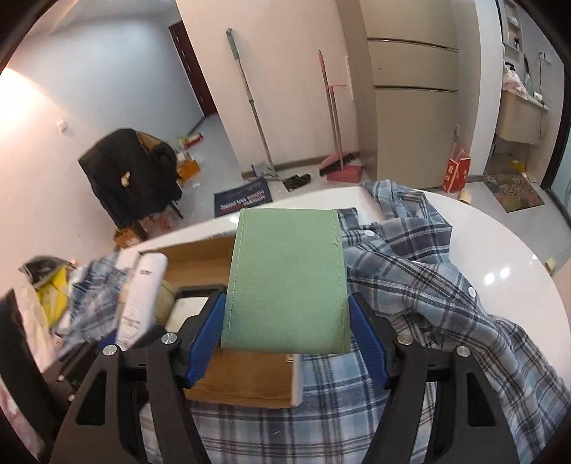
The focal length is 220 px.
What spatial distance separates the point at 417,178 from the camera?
3.824 feet

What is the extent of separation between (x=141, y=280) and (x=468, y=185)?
1836mm

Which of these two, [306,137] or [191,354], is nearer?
[191,354]

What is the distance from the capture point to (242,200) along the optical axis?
5.124 ft

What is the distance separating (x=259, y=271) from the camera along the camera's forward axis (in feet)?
0.414

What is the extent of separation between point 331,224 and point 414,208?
0.542ft

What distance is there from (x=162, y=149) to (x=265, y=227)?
4.393 feet

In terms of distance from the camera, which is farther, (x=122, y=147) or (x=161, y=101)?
(x=161, y=101)

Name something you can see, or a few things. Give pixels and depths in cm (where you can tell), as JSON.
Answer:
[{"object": "remote", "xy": [142, 302], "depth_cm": 15.6}, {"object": "yellow packet", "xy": [53, 291]}, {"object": "white round table", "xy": [506, 250]}, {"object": "flat green case", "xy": [287, 275], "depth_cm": 12.5}]

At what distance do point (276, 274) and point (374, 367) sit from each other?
7.4cm

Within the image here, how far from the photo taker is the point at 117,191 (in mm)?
1113

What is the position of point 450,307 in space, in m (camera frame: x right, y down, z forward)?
(0.141, 0.059, 0.140)

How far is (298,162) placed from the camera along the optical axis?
161.8 cm

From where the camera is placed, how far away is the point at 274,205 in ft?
1.127

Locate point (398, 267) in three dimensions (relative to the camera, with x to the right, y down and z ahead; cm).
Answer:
(11.1, 2.9, 19.4)

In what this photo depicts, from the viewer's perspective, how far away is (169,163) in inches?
46.15

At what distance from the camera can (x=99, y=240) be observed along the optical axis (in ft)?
4.553
